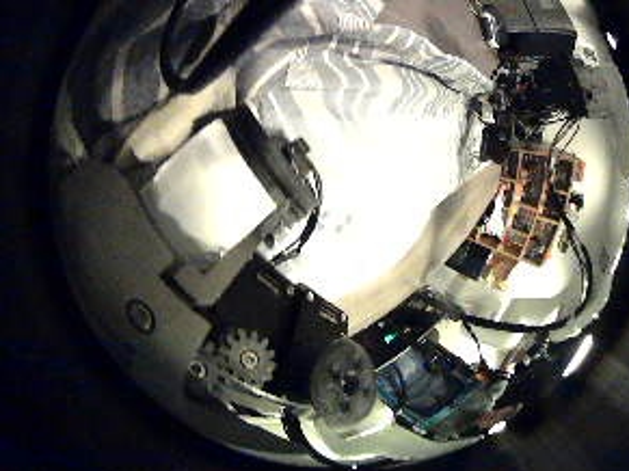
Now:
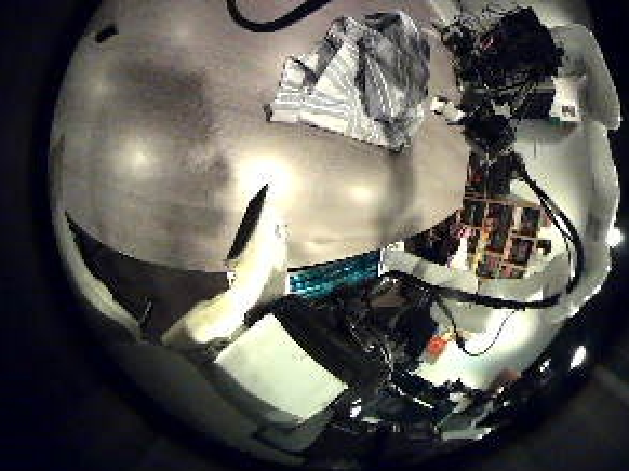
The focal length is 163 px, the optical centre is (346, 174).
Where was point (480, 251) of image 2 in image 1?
[516, 204]
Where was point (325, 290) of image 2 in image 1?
hidden
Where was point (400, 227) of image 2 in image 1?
[436, 264]
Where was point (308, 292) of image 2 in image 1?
hidden
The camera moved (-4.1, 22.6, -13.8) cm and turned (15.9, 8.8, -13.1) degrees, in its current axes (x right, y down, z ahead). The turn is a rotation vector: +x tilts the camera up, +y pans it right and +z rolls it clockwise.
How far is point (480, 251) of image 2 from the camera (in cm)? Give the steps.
In image 1: (516, 204)
Lens distortion: too large to triangulate
Depth ≈ 164.4 cm
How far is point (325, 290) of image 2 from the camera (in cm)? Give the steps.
In image 1: hidden, so can't triangulate
Depth ≈ 42.0 cm
